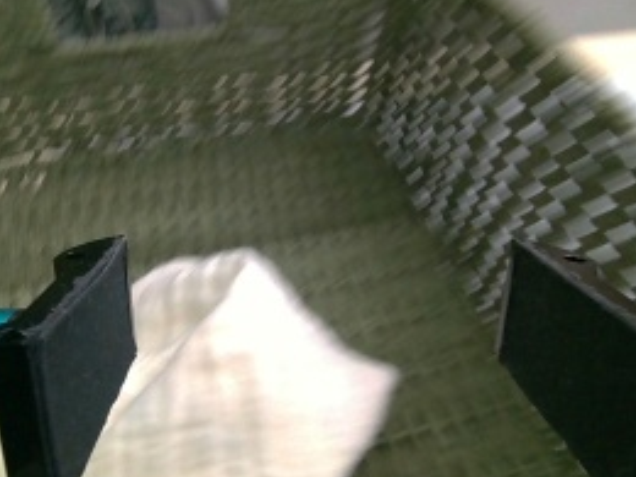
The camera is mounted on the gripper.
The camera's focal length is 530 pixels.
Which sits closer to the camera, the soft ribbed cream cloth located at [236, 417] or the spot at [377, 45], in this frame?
the soft ribbed cream cloth located at [236, 417]
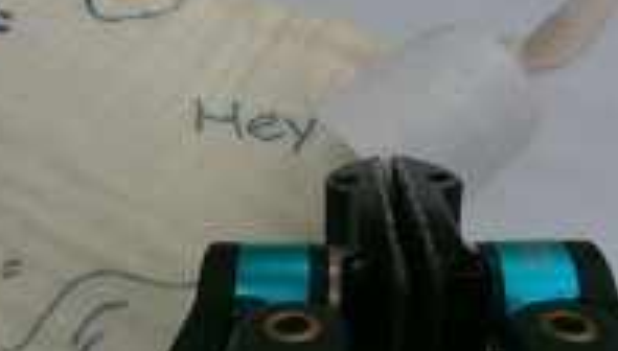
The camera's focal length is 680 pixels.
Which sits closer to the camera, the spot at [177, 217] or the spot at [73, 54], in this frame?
the spot at [177, 217]
